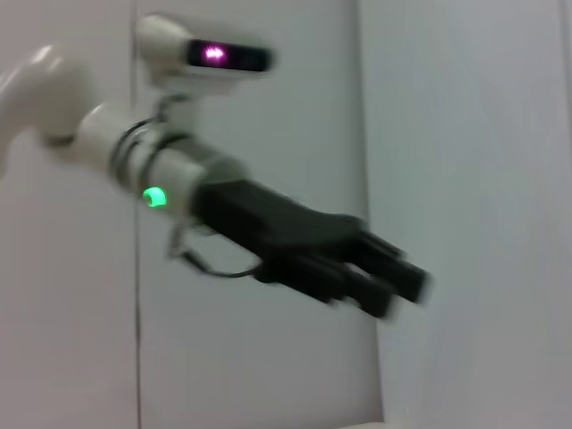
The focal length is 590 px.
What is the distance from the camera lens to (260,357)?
874 millimetres

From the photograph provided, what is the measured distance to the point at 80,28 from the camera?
0.815 metres

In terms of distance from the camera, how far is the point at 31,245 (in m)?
0.776

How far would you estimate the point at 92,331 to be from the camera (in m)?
0.795

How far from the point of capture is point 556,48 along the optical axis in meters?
0.610

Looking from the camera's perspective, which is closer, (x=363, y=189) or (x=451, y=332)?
(x=451, y=332)

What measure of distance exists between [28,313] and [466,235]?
0.563m

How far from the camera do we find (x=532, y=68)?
639 mm

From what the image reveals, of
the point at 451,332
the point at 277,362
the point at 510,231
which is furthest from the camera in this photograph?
the point at 277,362

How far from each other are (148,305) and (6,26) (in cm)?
41.2

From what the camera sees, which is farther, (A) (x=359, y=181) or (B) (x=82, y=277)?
(A) (x=359, y=181)

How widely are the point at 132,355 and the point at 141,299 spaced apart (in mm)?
75

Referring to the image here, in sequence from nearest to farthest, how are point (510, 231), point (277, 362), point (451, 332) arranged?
point (510, 231) < point (451, 332) < point (277, 362)

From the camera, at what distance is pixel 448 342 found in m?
0.774

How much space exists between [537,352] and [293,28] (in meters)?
0.583

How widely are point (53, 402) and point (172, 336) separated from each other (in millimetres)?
167

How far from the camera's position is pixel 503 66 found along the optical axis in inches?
26.62

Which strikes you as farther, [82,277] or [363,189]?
[363,189]

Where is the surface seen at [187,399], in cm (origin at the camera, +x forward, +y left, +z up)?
(83.4, 13.6, -25.8)

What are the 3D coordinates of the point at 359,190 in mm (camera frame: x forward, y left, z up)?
(945, -118, 38)

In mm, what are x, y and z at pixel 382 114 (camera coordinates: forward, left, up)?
(900, -147, 153)

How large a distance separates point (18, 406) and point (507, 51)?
2.401 ft

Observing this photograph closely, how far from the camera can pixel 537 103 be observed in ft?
2.076
